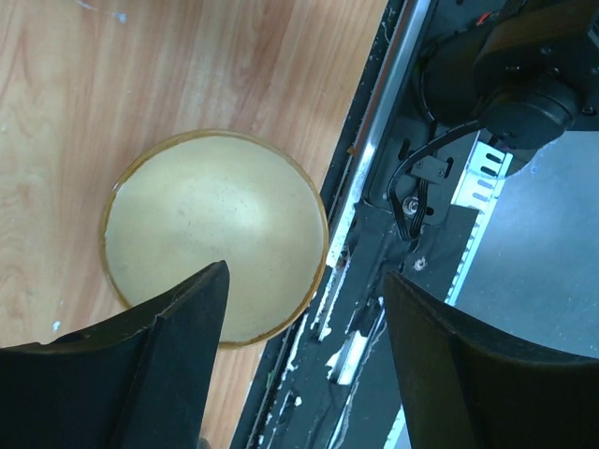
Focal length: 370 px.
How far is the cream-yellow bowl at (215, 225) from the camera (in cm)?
18.2
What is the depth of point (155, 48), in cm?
20.9
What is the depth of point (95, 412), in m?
0.061
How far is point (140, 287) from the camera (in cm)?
17.7
